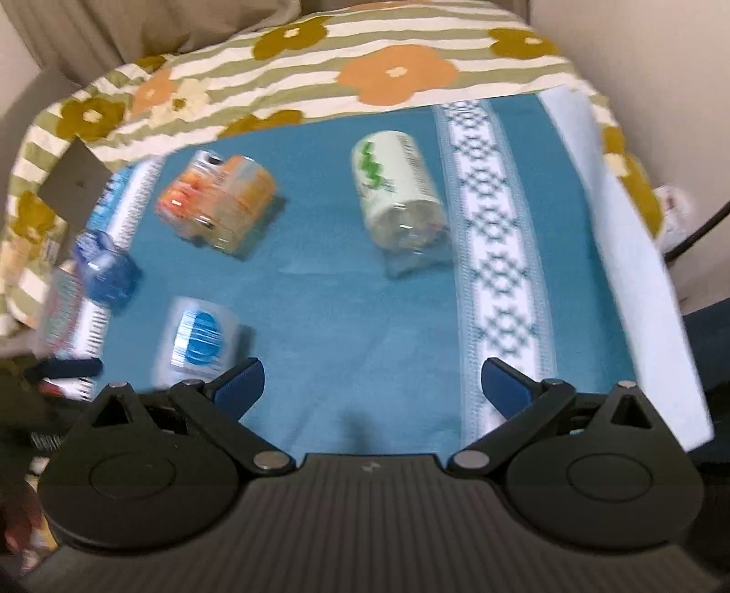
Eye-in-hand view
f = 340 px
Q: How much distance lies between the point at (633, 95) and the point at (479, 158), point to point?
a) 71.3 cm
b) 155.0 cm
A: a
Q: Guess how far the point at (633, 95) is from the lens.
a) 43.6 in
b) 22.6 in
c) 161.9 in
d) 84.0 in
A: b
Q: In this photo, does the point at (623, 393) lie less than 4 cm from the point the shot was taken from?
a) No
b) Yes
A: a
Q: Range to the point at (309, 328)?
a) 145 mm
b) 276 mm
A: b
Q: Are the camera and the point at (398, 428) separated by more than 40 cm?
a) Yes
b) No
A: b
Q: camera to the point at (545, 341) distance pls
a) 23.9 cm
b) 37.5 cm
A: a
